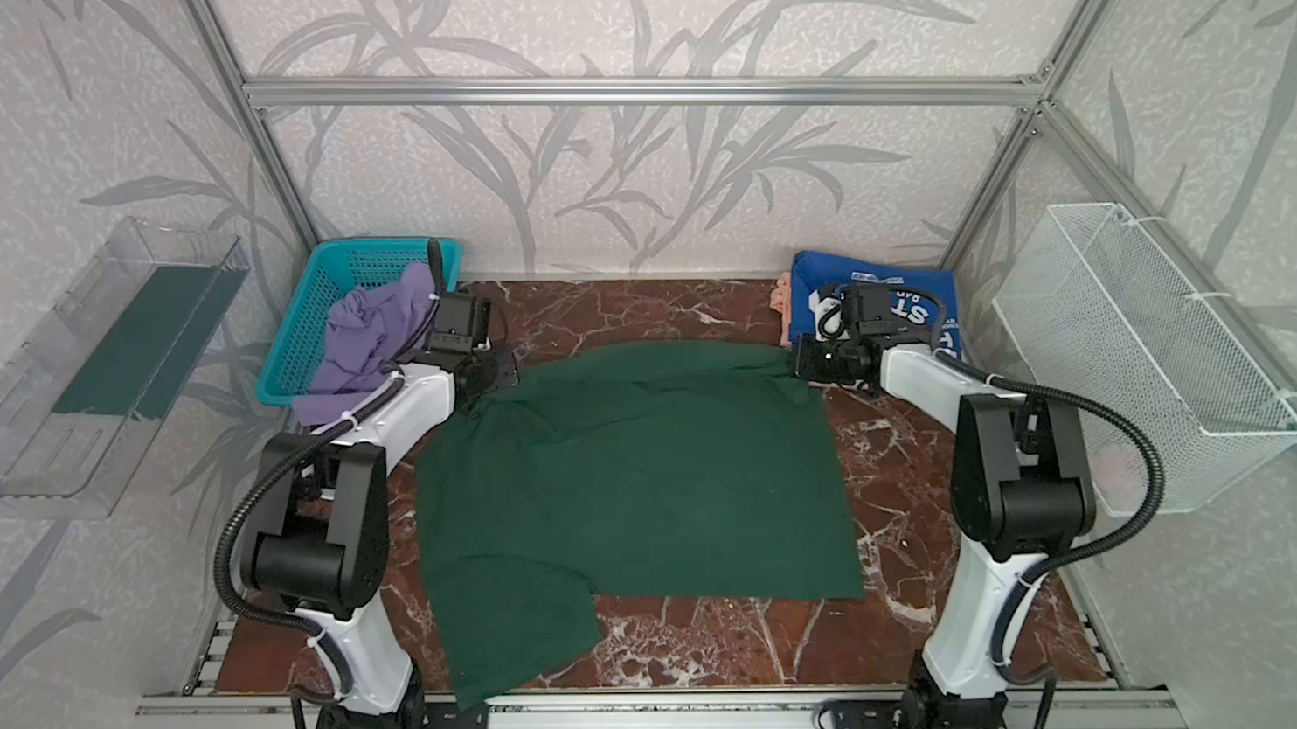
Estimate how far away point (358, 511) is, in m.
0.490
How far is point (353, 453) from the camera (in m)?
0.500
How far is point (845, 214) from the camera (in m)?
1.194
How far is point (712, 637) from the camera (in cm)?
82.5
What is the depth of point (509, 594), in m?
0.853
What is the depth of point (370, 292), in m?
1.193
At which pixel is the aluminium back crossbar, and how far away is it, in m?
(976, 92), 0.965 m
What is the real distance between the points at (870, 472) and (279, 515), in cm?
81.4
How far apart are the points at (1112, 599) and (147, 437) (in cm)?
118.8
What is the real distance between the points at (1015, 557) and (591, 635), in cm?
49.7
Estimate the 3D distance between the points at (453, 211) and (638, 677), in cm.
81.5
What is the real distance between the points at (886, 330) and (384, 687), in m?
0.698
